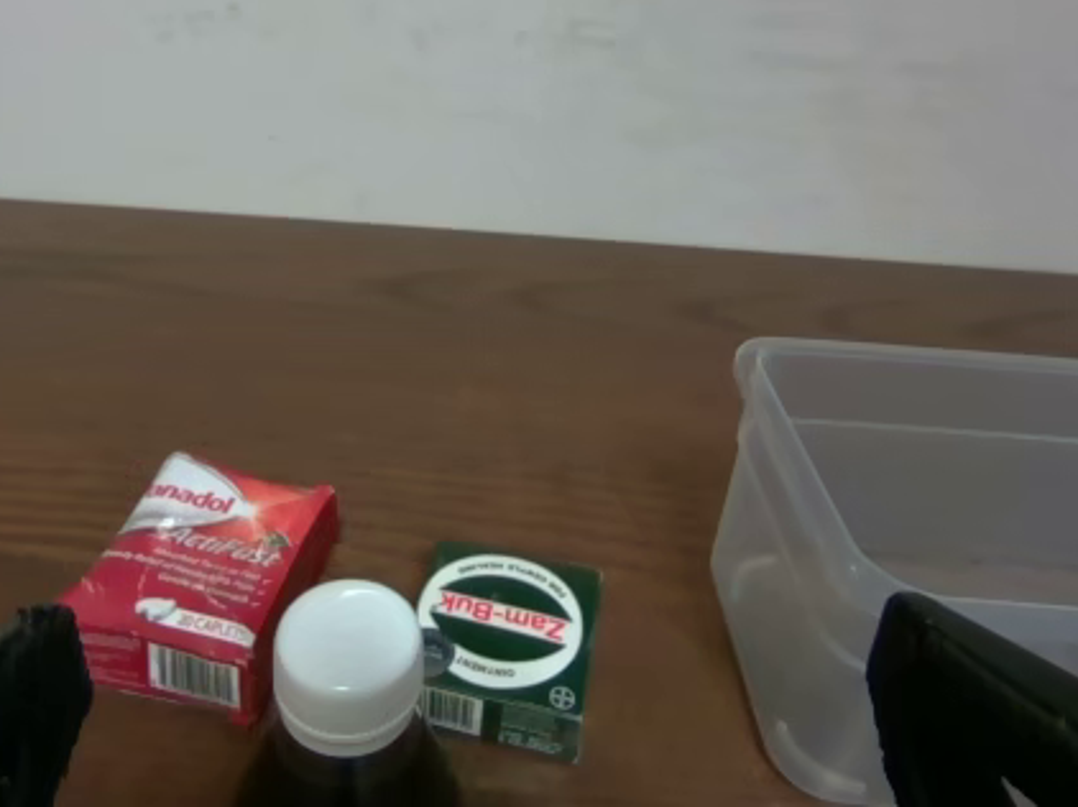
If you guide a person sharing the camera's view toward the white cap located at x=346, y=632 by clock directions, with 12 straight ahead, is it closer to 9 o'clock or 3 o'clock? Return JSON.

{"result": "9 o'clock"}

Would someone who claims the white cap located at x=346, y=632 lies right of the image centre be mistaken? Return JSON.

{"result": "yes"}

